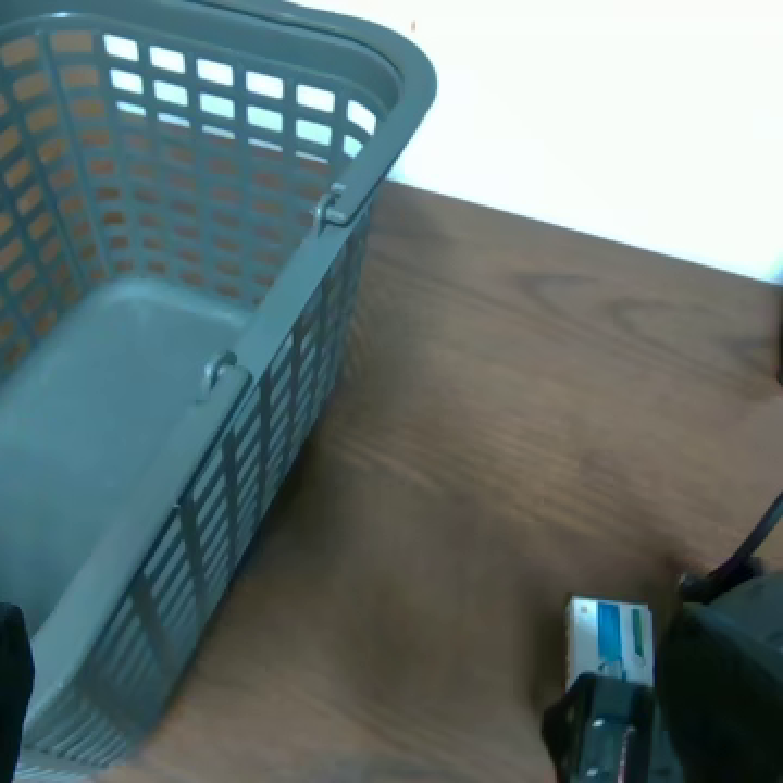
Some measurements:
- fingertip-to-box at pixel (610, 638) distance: 0.411 meters
